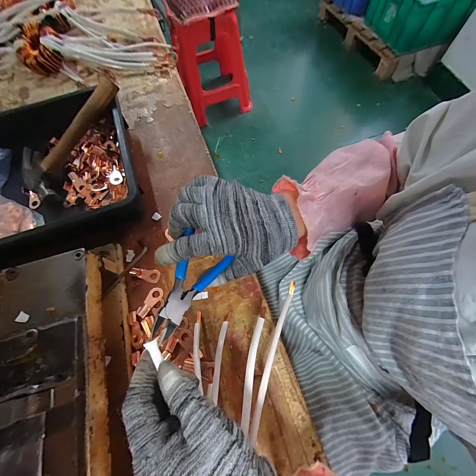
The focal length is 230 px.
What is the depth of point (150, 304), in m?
0.304
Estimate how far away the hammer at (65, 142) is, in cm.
37.5
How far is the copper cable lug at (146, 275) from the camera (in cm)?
32.2
